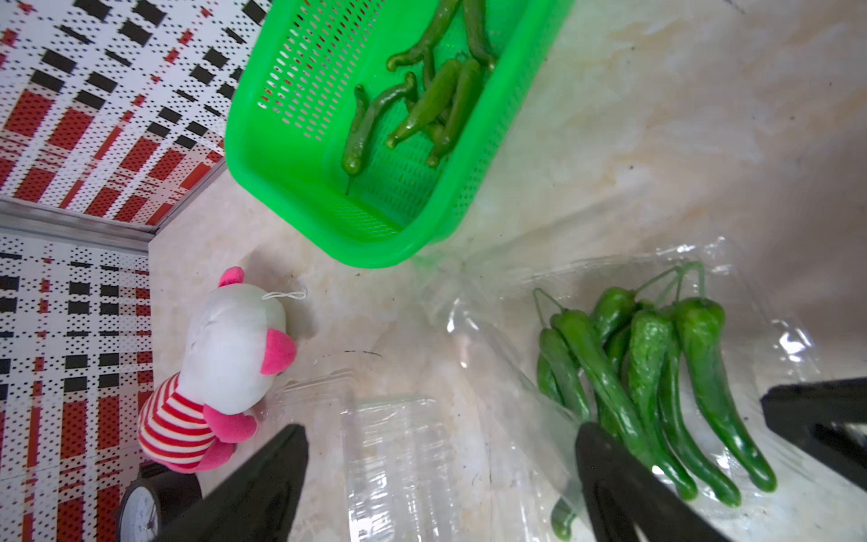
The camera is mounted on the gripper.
> Sideways direction to move the gripper away from the pink-and-white plush?
a: right
b: left
a
> The pink-and-white plush is the target. Which way does the green basket at 326,44 have to move in the image to reach it, right or left?
a: left
b: right
a
> To be placed on the pink-and-white plush, does the green basket at 326,44 have to go down or up in the frame?
a: up
b: down
b
> In the direction the gripper is pointing, would moving 59 centimeters take the fingertips beyond the green basket at 326,44?
a: No
b: Yes
b
